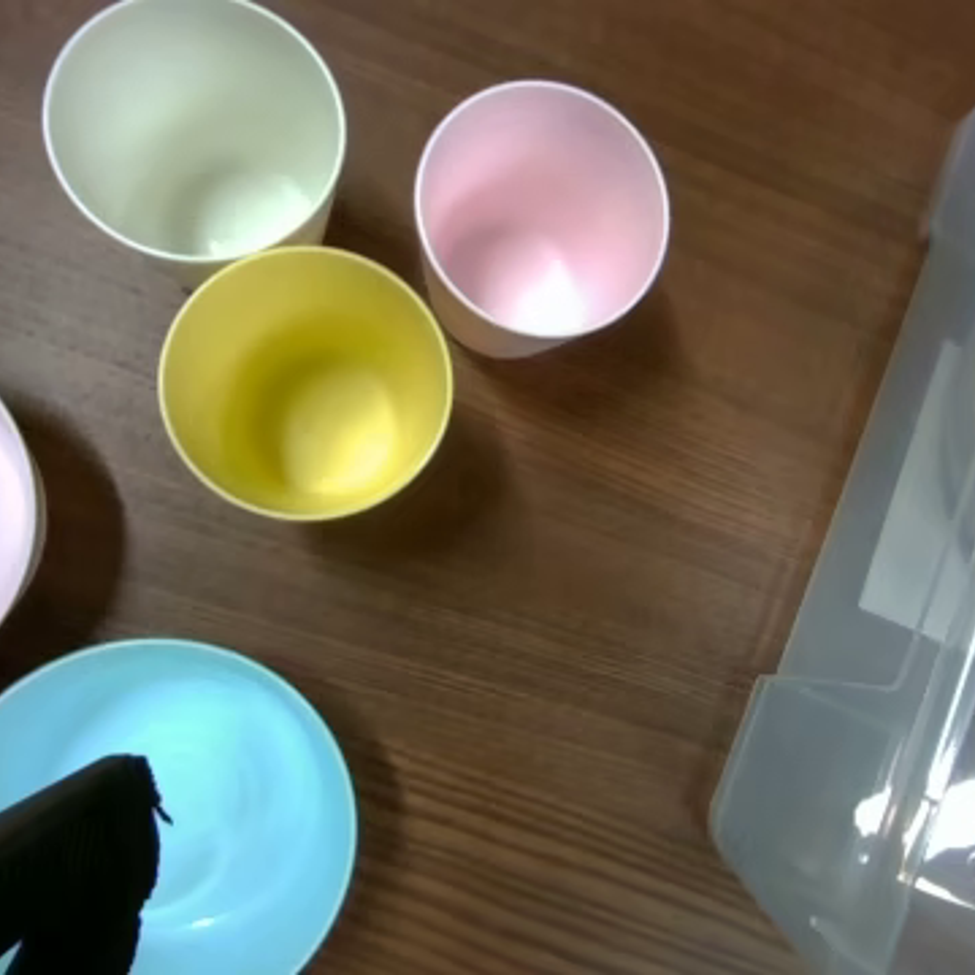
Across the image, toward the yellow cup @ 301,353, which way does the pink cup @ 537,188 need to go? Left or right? left
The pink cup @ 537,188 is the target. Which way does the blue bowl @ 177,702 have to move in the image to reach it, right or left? right
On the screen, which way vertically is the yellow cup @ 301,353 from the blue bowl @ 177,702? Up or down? up
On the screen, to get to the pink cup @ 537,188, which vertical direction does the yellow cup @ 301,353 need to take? up
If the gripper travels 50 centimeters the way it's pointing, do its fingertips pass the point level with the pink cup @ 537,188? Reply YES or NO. YES
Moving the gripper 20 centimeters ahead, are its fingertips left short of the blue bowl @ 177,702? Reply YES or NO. NO
